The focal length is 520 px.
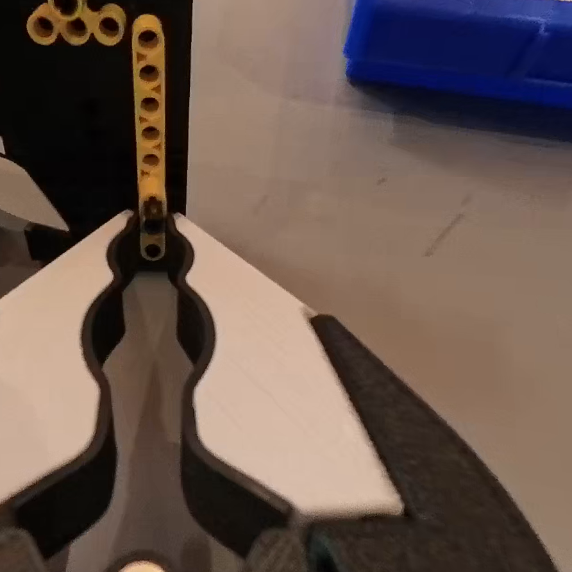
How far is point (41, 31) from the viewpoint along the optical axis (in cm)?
11.4

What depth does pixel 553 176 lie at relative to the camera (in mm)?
242

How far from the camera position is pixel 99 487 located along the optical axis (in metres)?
0.069

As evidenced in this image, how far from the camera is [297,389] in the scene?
84 mm

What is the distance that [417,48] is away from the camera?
21.5 centimetres

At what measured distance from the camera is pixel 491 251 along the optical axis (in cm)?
21.9

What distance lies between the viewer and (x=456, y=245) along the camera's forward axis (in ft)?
0.715

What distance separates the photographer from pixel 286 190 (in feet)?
0.708

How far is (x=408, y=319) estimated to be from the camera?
0.654 ft
